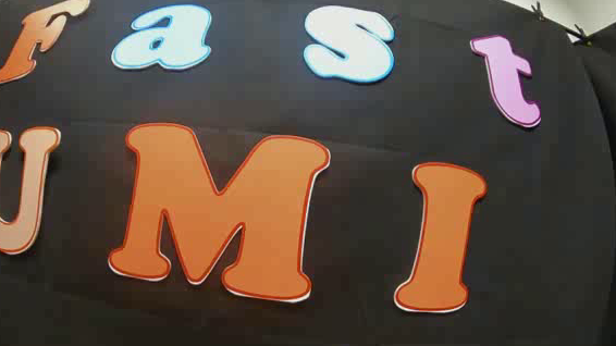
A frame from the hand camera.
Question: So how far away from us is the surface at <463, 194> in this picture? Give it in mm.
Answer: 578 mm.

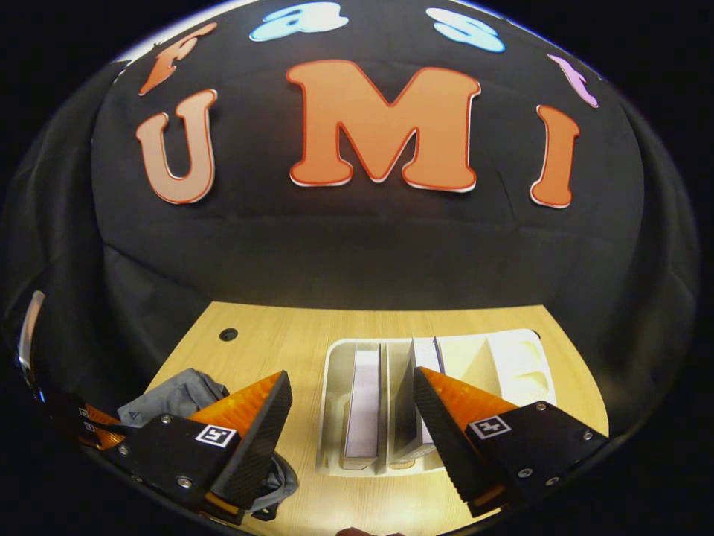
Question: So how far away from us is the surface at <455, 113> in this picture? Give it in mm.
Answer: 310 mm.

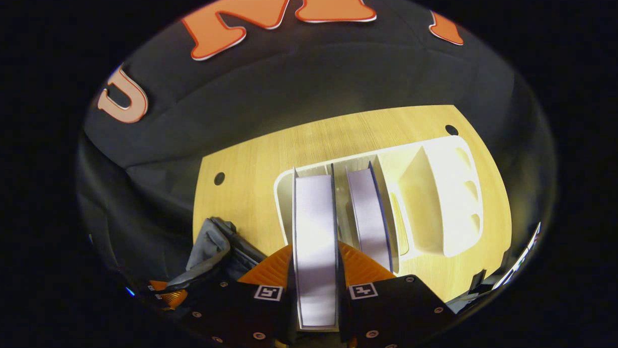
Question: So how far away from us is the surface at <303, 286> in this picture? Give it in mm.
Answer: 98 mm.

